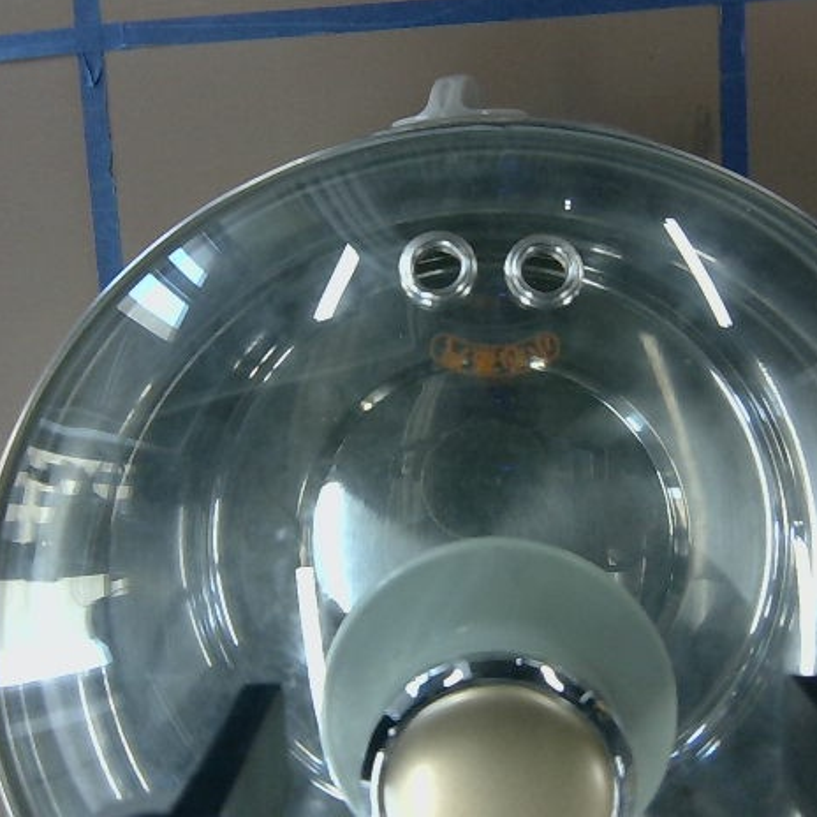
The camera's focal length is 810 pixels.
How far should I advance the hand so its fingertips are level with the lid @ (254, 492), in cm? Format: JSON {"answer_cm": 9.8}
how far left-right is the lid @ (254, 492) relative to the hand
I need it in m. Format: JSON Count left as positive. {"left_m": 0.079}
